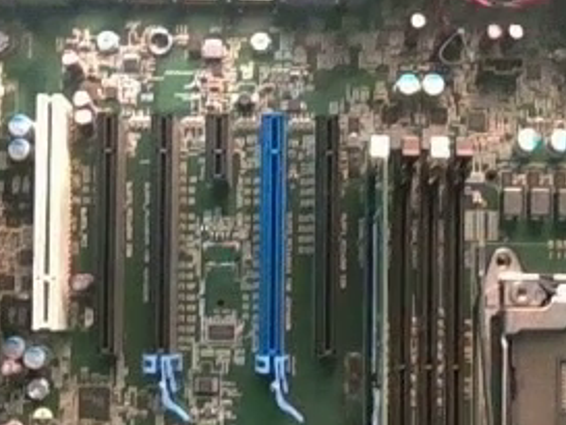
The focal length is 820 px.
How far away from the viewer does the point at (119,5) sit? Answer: The camera is 12.9 inches from the point at (119,5).
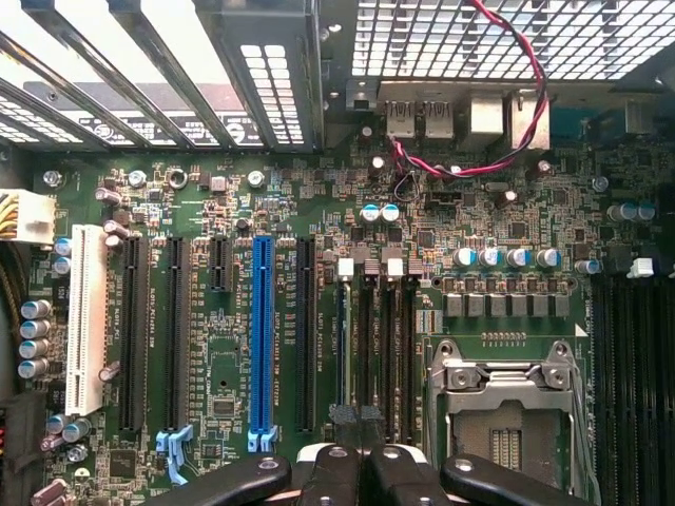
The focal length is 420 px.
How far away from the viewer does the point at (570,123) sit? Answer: The camera is 7.9 inches from the point at (570,123).
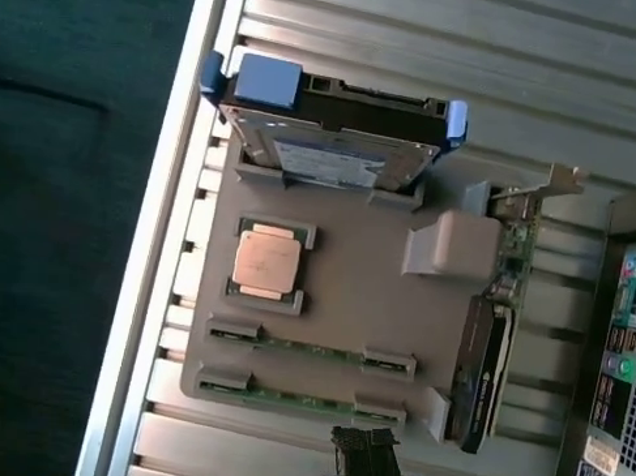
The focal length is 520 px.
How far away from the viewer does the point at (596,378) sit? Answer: The camera is 14.0 inches from the point at (596,378).
